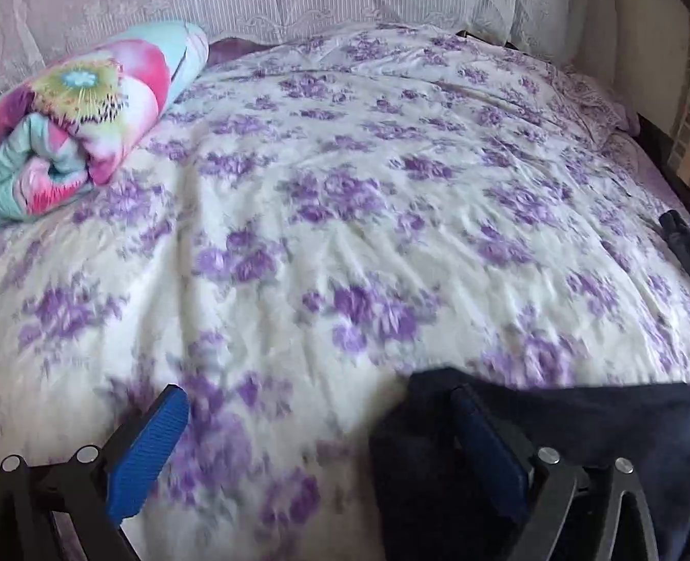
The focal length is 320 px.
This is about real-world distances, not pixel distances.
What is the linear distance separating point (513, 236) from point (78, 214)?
29.8 cm

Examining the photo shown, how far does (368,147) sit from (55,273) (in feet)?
0.87

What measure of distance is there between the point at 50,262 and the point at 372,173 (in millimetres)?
233

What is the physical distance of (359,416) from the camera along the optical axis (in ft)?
0.36

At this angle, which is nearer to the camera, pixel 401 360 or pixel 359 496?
pixel 359 496

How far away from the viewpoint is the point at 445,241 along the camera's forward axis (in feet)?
0.61

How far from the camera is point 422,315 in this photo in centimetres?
14.6

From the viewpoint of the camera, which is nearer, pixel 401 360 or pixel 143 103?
pixel 401 360

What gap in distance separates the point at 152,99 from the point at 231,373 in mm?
280

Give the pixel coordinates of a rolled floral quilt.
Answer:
(57, 128)

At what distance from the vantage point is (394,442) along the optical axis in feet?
0.33

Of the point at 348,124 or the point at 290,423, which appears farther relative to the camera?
the point at 348,124

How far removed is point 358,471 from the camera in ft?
0.31

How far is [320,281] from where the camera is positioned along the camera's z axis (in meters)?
0.15

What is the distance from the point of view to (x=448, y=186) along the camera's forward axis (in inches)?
9.28

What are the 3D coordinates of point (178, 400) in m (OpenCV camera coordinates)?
(-0.058, 0.042, 0.094)

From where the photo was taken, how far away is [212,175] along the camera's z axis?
0.21 meters

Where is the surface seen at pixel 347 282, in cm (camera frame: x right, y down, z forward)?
(0.1, 0.1, 15.5)
